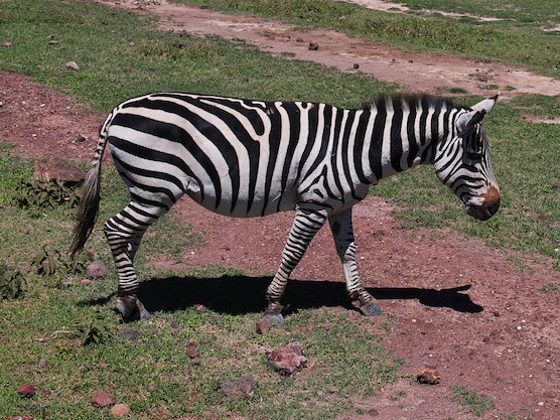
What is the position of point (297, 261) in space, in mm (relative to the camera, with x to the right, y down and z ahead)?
(162, 472, 7234)

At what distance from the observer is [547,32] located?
909 inches

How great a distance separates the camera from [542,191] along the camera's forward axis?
10.7m

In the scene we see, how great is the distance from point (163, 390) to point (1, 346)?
151 cm

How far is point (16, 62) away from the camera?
1494 centimetres

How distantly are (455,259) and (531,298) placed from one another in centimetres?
106

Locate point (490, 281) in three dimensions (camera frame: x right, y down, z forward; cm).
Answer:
(217, 74, 814)

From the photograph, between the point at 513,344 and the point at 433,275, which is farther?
the point at 433,275

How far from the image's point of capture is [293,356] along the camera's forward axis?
21.4ft

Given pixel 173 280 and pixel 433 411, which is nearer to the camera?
pixel 433 411

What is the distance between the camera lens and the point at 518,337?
711 cm

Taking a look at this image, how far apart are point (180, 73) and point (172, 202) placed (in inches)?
349

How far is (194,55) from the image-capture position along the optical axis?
1636 centimetres

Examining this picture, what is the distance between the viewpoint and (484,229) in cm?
947

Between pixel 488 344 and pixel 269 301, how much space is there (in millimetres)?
2009

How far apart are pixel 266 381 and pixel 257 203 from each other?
160 cm

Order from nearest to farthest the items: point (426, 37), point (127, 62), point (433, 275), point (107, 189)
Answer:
point (433, 275) → point (107, 189) → point (127, 62) → point (426, 37)

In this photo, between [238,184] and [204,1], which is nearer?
[238,184]

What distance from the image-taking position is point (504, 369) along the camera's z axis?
6633 mm

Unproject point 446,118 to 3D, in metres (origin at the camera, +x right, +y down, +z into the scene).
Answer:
(1.48, -0.82, 7.00)

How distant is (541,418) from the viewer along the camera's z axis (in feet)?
19.7

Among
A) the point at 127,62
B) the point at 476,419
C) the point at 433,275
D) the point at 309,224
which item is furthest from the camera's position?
the point at 127,62

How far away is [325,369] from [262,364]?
1.75 feet
